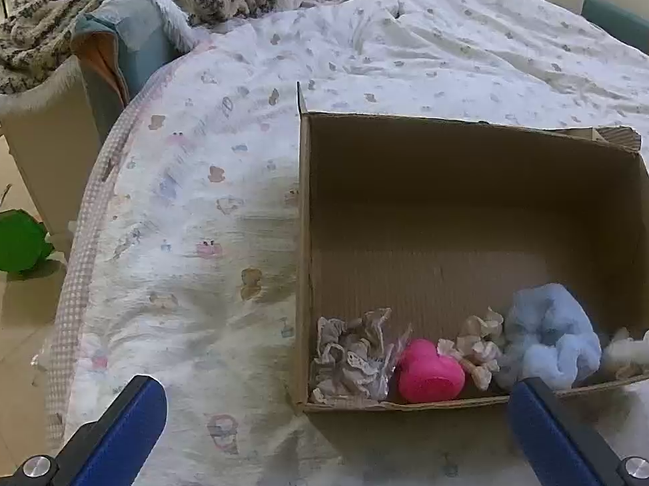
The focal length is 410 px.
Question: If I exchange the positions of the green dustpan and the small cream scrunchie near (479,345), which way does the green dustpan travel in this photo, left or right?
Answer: right

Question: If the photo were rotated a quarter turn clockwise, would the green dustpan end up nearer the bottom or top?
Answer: top

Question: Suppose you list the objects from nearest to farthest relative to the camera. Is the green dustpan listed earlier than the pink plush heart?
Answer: no

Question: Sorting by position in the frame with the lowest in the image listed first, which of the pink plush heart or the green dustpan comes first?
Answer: the pink plush heart

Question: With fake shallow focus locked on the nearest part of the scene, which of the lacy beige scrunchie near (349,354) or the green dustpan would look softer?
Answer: the green dustpan

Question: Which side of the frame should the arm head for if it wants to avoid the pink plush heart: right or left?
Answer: left

